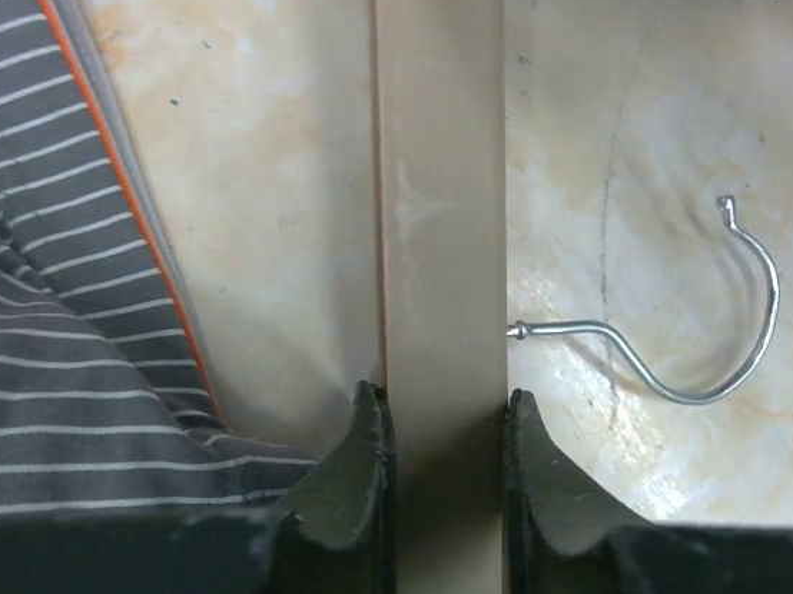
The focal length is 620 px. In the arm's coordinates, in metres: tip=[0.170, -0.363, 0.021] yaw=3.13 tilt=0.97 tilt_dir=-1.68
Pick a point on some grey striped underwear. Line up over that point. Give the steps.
Grey striped underwear: at (29, 402)
Going straight down, the gripper lands at: (458, 405)
Offset right in the image ≈ -0.091 m
Offset up in the image ≈ 0.001 m
Image right, in the arm's axes = (cos(yaw), sin(yaw)) = (cos(3.13), sin(3.13)) = (-1.000, 0.012)
Image up, in the arm's axes = (-sin(yaw), cos(yaw)) = (-0.012, -1.000)
Move = offset right × image right + offset up × image up = -0.091 × (-1.000, 0.012) + 0.001 × (-0.012, -1.000) = (0.091, -0.002) m
Target = tip + move = (0.170, -0.363) + (0.091, -0.002) = (0.261, -0.365) m
Distance to move = √(0.091² + (-0.002)²) = 0.091 m
Lined up before the move (within 0.02 m)? 0.091 ≥ 0.02, so no
